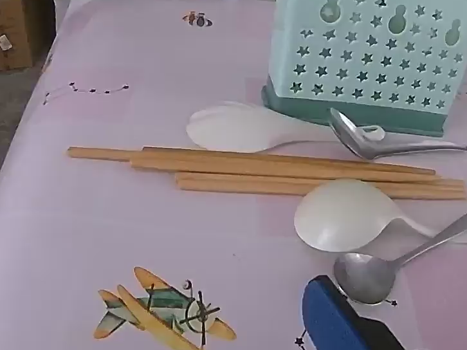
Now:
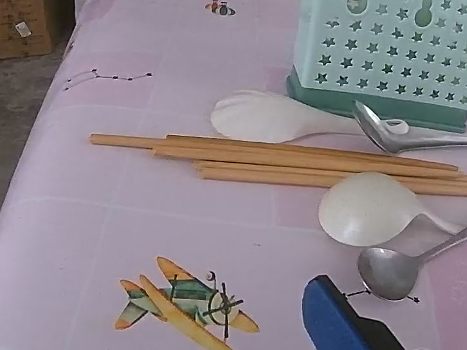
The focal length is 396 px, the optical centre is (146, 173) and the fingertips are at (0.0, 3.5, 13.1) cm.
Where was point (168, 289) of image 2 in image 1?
[145, 298]
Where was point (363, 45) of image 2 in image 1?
[337, 53]
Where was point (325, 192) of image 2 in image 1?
[301, 200]
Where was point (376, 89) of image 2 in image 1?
[352, 97]
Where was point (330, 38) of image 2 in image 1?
[304, 48]
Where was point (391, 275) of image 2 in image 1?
[367, 279]
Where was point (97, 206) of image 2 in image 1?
[76, 219]
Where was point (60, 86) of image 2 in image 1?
[39, 100]
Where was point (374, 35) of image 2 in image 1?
[348, 42]
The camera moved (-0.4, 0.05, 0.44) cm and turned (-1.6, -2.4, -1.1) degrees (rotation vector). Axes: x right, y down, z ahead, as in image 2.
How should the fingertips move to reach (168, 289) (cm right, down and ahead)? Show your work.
Match in image 1: (145, 298)
Lens distortion: small
With the camera's turn undone = (145, 298) rotated by (1.6, 2.4, 1.1) degrees = (159, 286)
Disparity in x = 159 - 168 = -9 px, too small to triangulate
Depth by eye ~ 19.6 cm
Right of the camera ~ 1.1 cm
Down from the camera ~ 5.9 cm
Offset = (right, down, depth) - fingertips = (1.1, 5.9, 19.6) - (0.0, 3.5, 13.1) = (1.1, 2.4, 6.5) cm
Between the fingers? no
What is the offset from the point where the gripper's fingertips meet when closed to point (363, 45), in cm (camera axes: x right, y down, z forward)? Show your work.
Match in image 1: (337, 53)
Lens distortion: too large to triangulate
Depth by eye ~ 25.9 cm
Right of the camera ~ 16.6 cm
Down from the camera ~ -9.9 cm
Offset = (right, down, depth) - fingertips = (16.6, -9.9, 25.9) - (0.0, 3.5, 13.1) = (16.6, -13.4, 12.8) cm
Between the fingers? no
